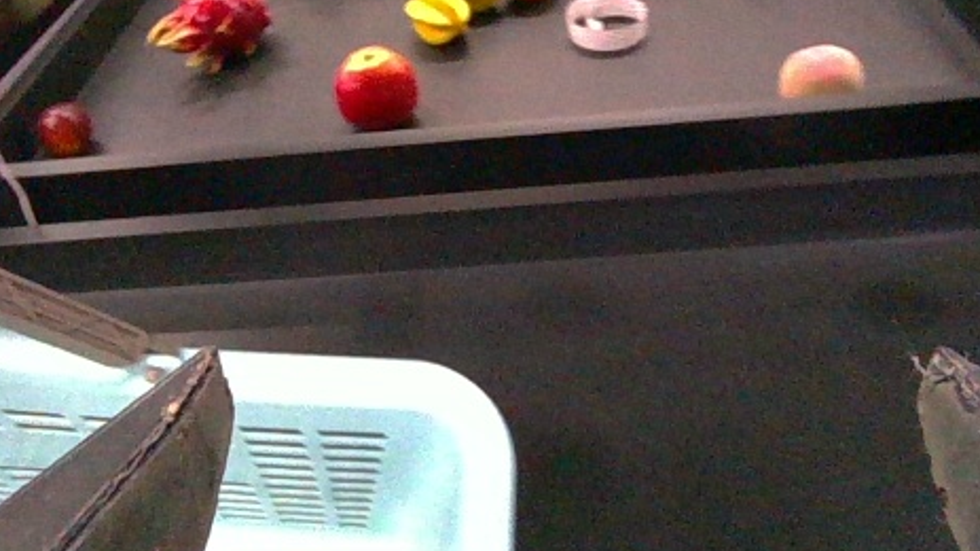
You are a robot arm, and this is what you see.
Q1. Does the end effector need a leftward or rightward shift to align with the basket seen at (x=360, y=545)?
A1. left

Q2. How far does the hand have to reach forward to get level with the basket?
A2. 20.3 centimetres

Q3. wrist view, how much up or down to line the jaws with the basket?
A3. down by 30.9 centimetres

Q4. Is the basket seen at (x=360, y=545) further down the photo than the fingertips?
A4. yes

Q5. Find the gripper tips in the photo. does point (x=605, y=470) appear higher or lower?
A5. lower

